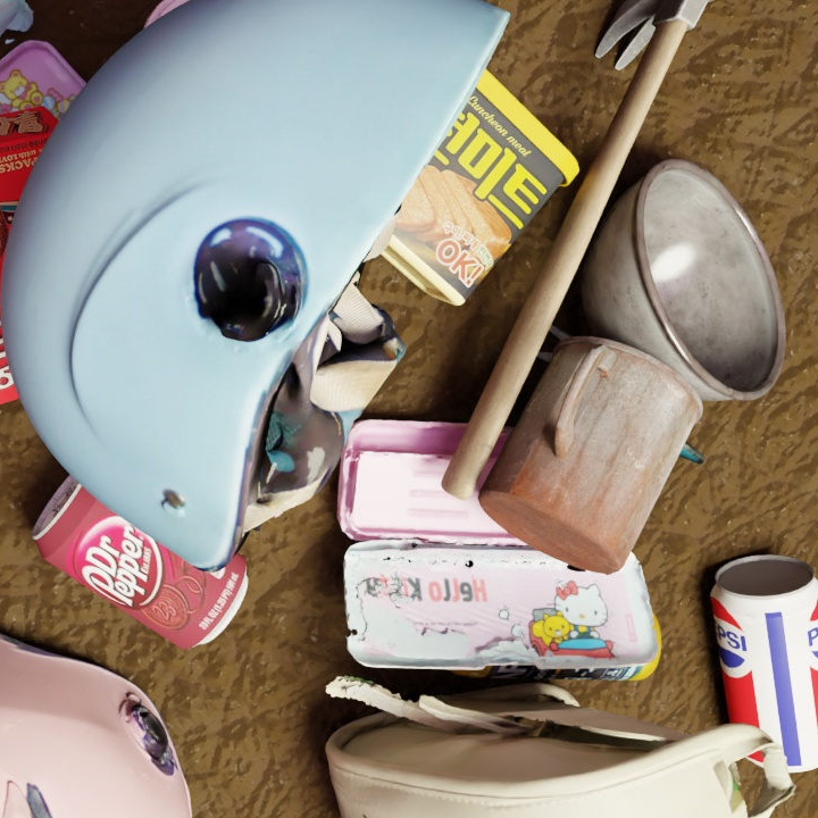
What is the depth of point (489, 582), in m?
0.613
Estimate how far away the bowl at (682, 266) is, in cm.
61.7
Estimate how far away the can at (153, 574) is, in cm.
58.9
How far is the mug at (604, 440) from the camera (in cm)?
57.2
